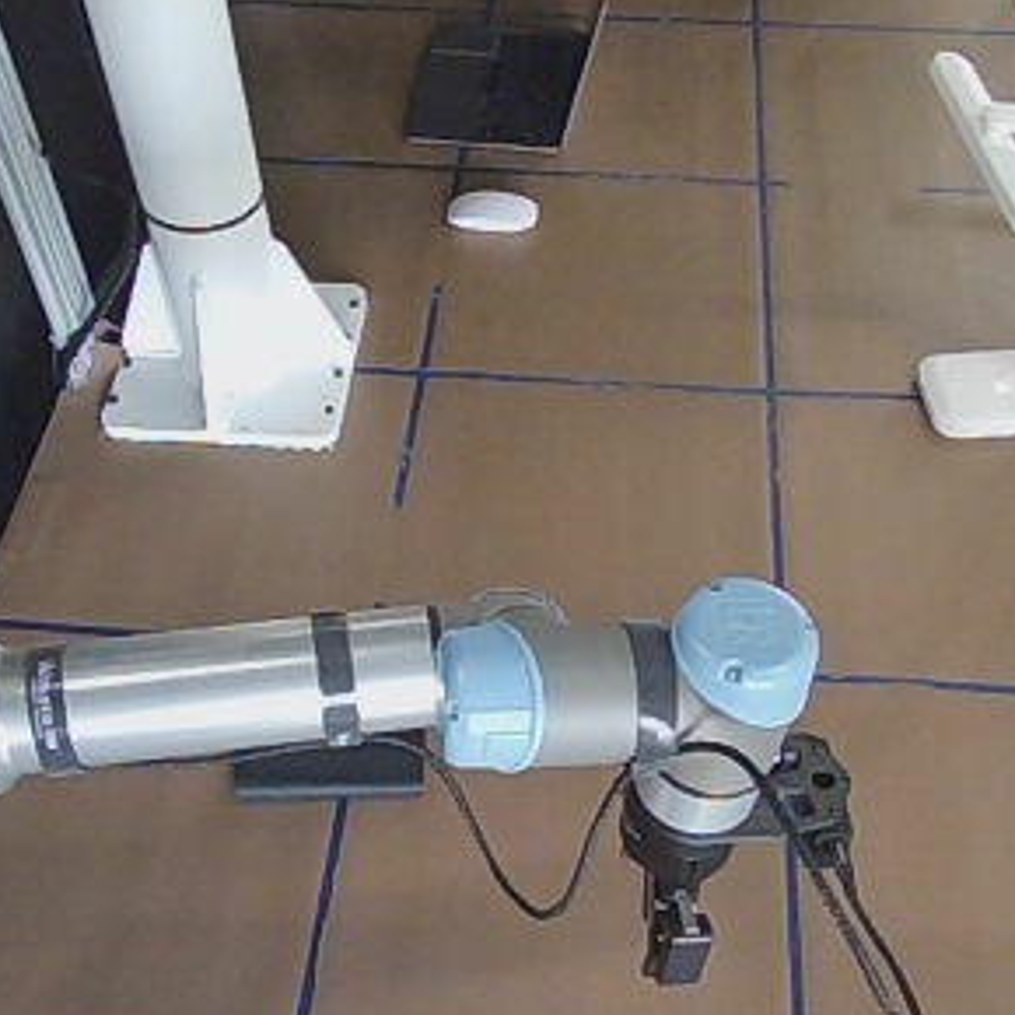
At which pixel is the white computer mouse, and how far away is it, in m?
(491, 211), 1.628 m
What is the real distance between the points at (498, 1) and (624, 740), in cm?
169.0
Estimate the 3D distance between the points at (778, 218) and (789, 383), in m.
0.313
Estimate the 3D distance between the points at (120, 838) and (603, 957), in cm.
43.6
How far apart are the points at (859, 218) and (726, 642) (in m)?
1.207
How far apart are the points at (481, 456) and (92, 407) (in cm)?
44.2
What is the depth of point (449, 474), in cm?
139.1
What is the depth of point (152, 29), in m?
1.109
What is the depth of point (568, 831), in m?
1.138
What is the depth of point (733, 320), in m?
1.542
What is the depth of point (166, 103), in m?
1.166
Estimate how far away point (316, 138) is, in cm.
175.9
